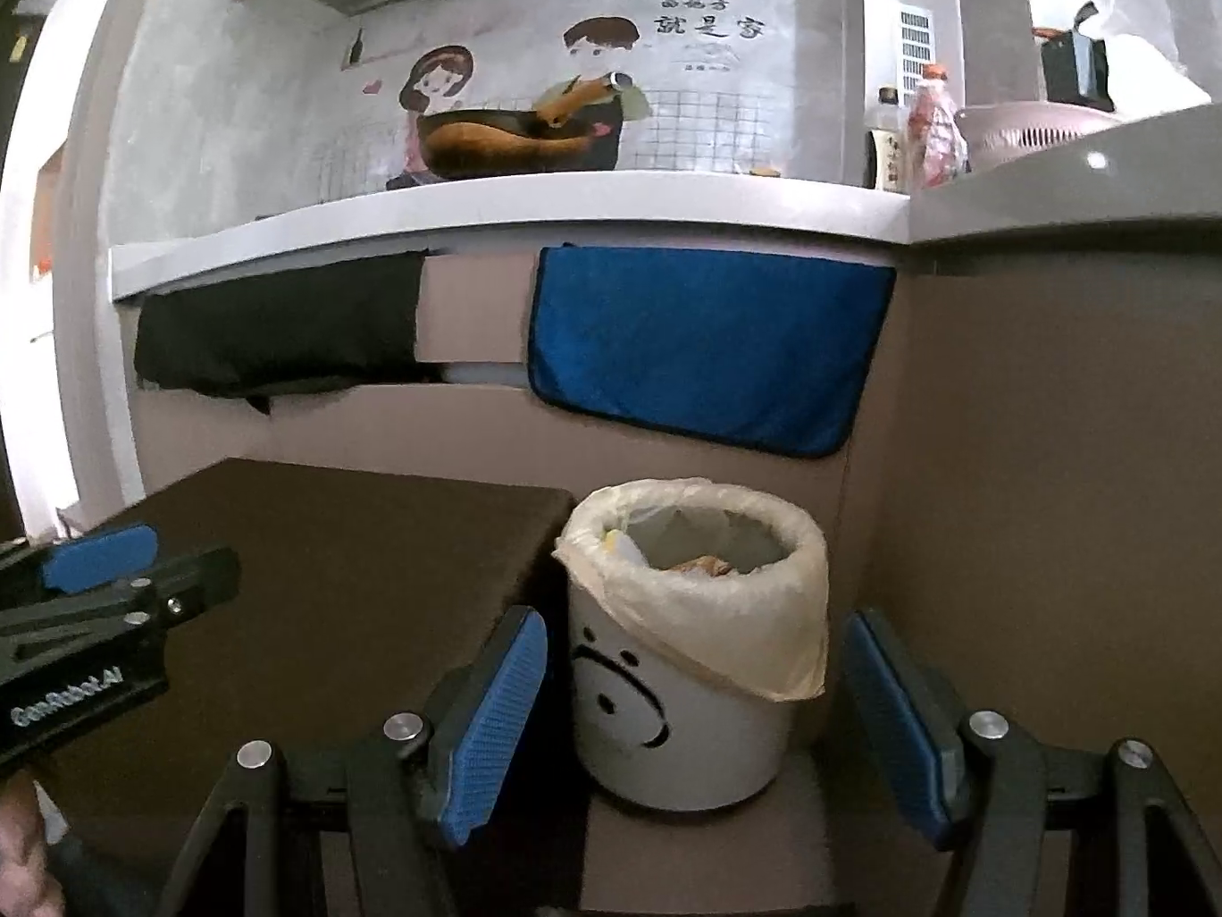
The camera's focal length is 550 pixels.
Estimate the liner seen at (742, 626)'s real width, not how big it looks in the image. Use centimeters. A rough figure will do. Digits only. 22
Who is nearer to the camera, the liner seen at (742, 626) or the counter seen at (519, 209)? liner
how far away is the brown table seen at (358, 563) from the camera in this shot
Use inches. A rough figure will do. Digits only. 16
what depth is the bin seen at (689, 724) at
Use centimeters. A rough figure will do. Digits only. 42
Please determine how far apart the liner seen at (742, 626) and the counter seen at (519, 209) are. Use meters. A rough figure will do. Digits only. 0.45
